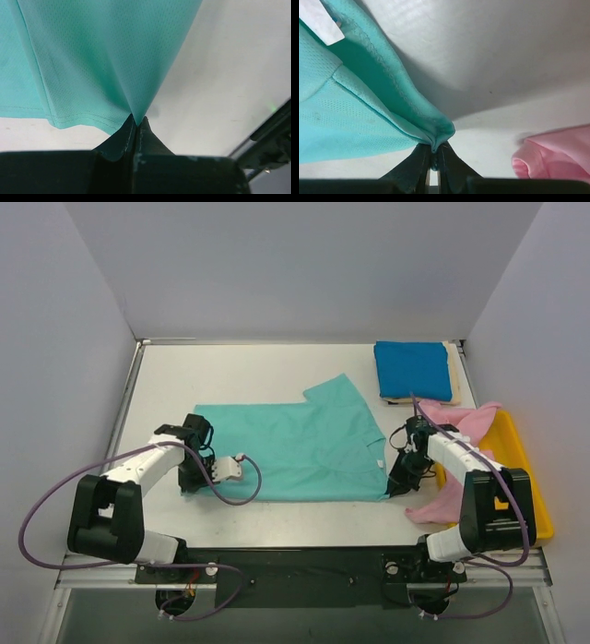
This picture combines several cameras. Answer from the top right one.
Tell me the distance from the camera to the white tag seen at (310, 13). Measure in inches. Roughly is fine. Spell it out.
four inches

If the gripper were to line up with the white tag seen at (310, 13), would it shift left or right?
left

